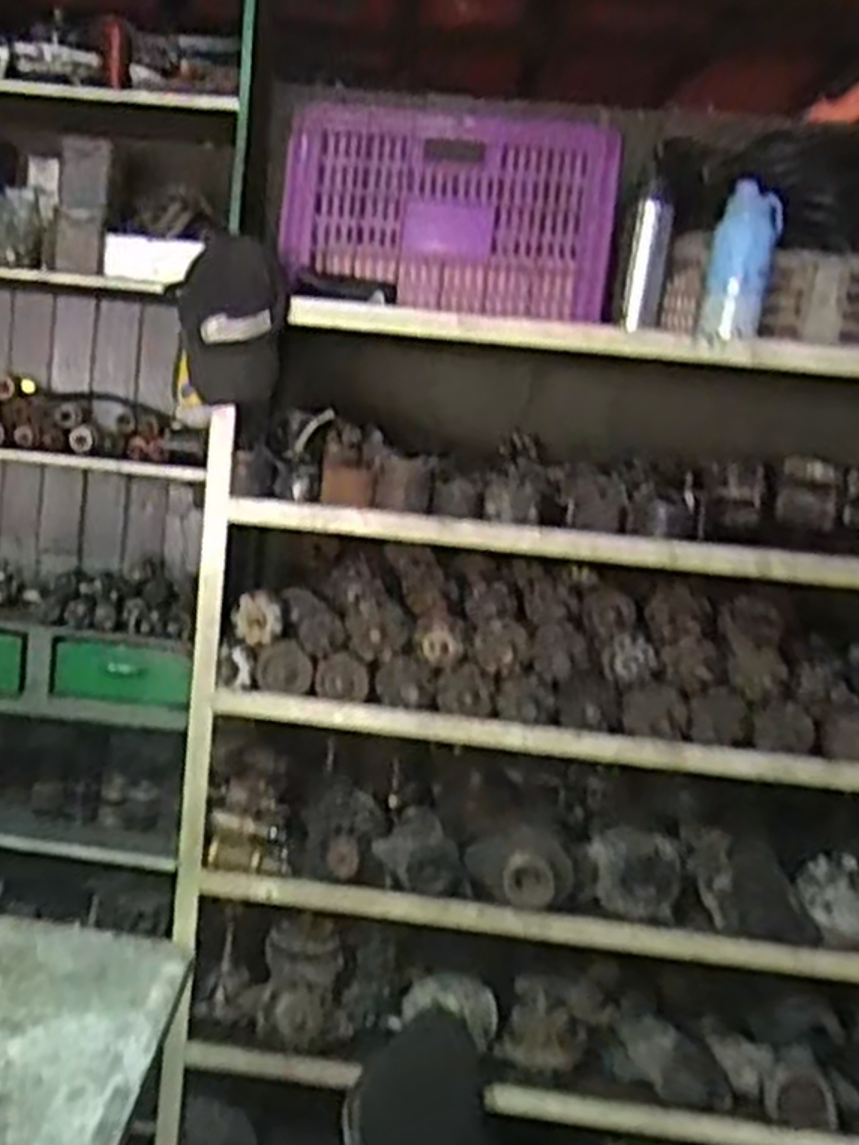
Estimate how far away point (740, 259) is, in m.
1.554
